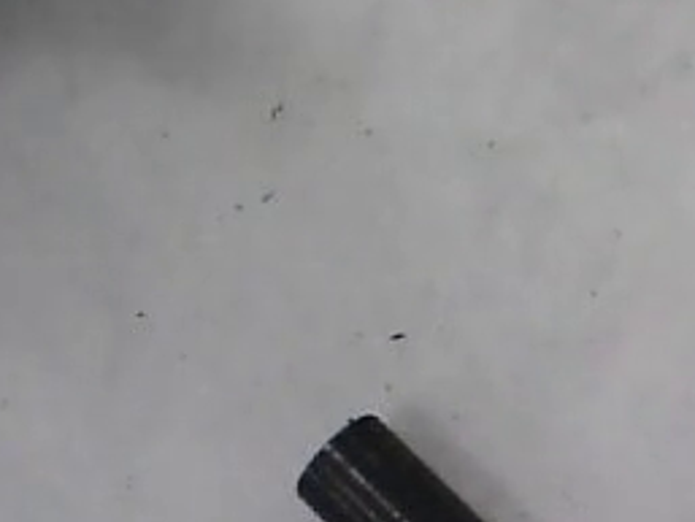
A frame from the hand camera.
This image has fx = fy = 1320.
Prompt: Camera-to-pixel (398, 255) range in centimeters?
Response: About 22.7cm.

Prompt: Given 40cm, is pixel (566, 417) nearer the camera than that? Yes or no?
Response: yes

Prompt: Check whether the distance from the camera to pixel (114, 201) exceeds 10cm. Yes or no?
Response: yes

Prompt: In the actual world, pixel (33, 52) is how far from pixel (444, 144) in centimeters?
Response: Around 8.0cm, point to point.

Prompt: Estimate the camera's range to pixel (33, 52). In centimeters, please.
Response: That's 25.2cm.

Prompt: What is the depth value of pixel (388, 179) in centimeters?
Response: Somewhere near 22.9cm.

